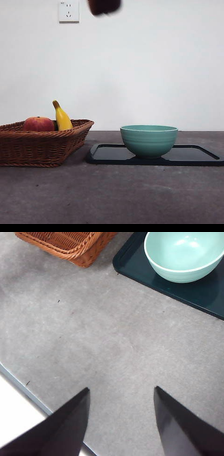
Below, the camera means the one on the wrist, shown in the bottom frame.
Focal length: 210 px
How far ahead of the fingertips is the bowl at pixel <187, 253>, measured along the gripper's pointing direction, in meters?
The forward distance from the fingertips along the gripper's pointing direction to the bowl at pixel <187, 253> is 0.288 m.
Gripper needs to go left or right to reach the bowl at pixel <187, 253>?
With respect to the fingers, the bowl at pixel <187, 253> is located on the right.
